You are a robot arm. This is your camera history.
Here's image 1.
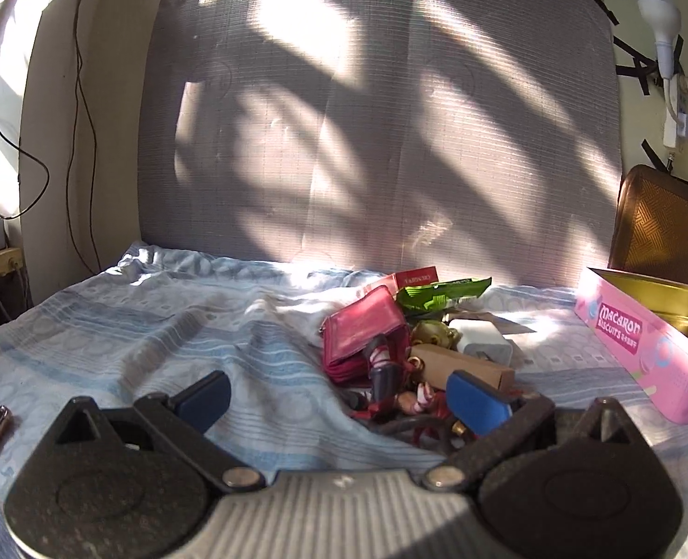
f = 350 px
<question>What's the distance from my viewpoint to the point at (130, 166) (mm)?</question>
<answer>478 millimetres</answer>
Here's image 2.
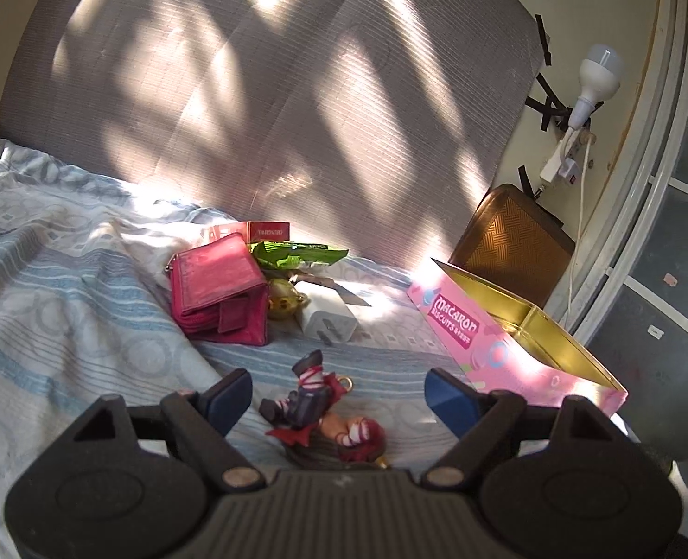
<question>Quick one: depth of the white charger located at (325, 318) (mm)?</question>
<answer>301 millimetres</answer>
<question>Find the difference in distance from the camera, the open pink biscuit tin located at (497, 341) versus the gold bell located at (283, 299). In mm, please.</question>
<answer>62 millimetres</answer>
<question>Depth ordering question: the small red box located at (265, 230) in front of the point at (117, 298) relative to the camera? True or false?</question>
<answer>false</answer>
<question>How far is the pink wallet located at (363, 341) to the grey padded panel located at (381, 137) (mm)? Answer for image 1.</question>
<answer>310 millimetres</answer>
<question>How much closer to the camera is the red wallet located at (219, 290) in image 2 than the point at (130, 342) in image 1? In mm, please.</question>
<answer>41 millimetres</answer>
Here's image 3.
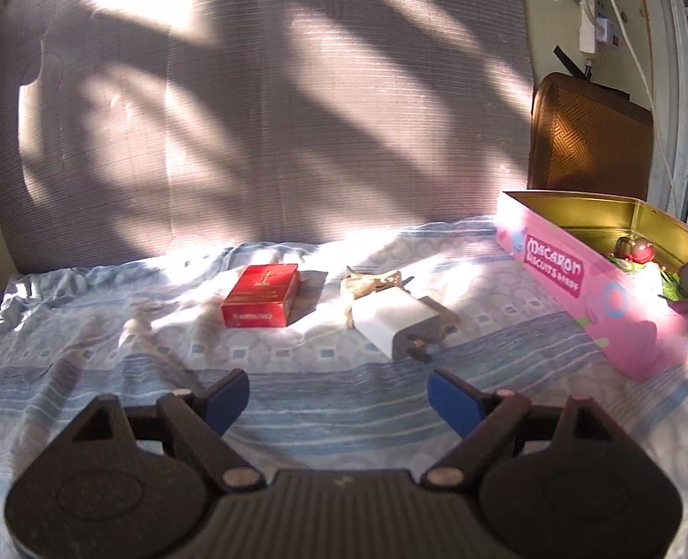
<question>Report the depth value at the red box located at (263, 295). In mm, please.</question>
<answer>297 millimetres</answer>
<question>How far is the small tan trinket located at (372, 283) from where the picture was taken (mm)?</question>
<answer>295 millimetres</answer>
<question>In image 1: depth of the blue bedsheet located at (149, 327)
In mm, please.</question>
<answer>304 millimetres</answer>
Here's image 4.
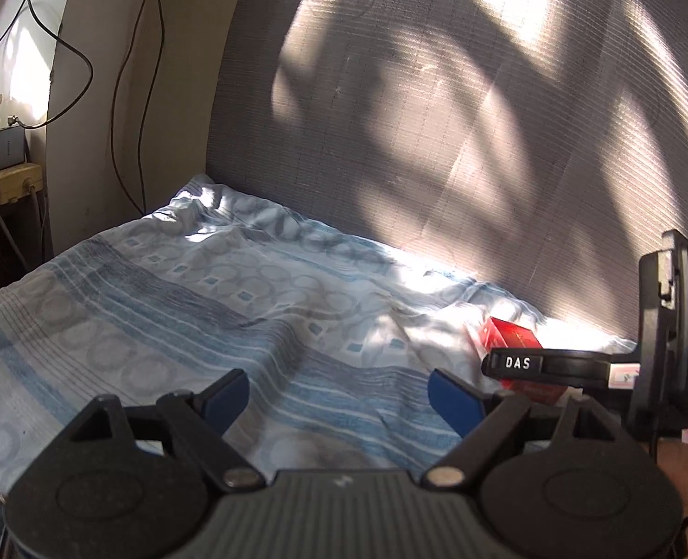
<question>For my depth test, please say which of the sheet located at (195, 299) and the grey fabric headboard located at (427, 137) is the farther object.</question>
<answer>the grey fabric headboard</answer>
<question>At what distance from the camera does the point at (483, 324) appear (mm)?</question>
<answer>326 millimetres</answer>
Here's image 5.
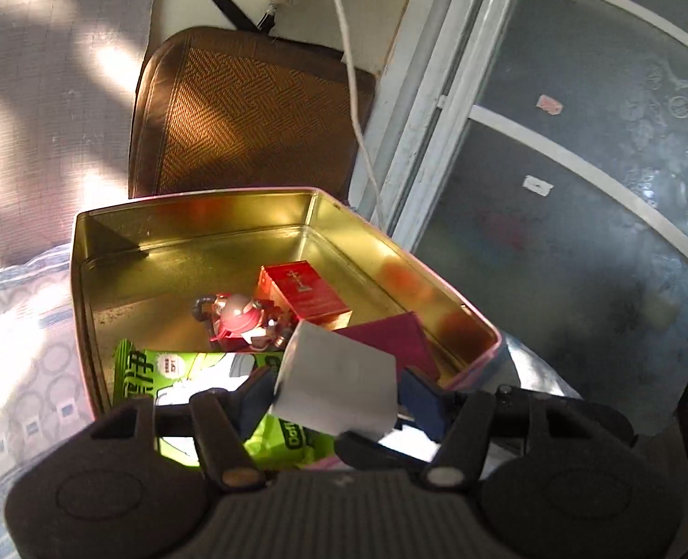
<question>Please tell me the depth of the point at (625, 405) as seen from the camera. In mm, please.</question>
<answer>378 millimetres</answer>
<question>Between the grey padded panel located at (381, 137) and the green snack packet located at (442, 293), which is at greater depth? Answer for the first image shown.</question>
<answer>the grey padded panel</answer>
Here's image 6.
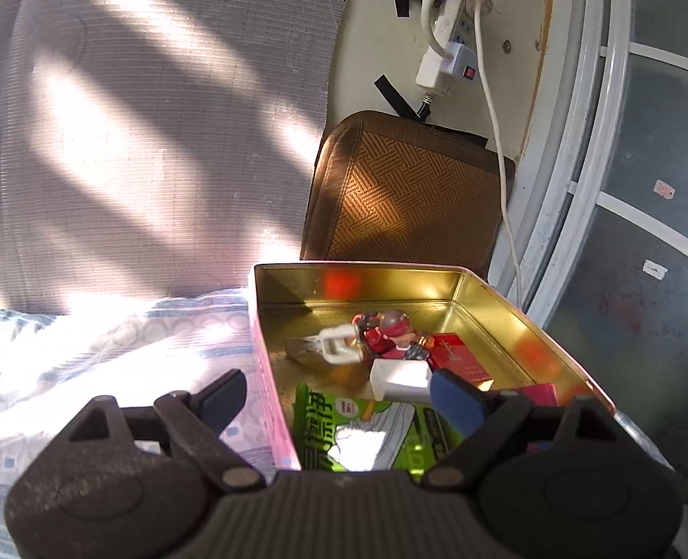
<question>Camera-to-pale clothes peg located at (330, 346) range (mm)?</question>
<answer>379 millimetres</answer>
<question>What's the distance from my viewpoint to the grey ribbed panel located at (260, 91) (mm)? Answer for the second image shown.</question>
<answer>389 millimetres</answer>
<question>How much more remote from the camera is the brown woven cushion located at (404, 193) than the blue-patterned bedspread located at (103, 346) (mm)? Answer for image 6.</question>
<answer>138 millimetres</answer>
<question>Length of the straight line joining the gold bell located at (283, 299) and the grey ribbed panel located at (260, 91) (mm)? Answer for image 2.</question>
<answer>285 millimetres</answer>
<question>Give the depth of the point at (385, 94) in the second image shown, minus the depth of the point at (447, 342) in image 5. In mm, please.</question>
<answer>96 millimetres</answer>
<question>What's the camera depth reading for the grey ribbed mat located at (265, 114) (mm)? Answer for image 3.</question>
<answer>355 millimetres</answer>
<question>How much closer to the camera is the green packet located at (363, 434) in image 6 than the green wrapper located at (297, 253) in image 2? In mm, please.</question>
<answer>92 millimetres</answer>
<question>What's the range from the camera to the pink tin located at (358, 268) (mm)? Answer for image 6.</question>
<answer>436 millimetres</answer>
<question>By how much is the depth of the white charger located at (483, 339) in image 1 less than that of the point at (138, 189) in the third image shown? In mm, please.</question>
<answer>80 millimetres</answer>
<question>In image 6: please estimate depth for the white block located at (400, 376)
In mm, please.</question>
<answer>313 millimetres</answer>
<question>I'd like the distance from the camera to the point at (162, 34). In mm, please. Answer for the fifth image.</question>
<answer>240 millimetres</answer>
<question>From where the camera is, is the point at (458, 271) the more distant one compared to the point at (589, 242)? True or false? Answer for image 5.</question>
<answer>true</answer>
